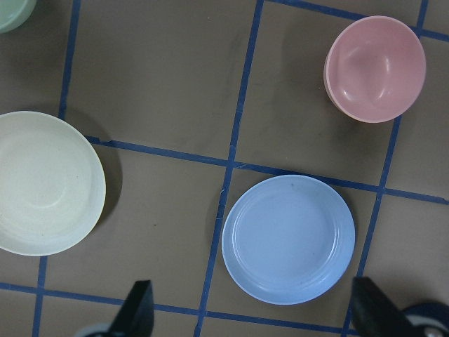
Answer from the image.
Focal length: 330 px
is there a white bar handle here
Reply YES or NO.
NO.

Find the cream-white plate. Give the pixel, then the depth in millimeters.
49,182, 466 mm

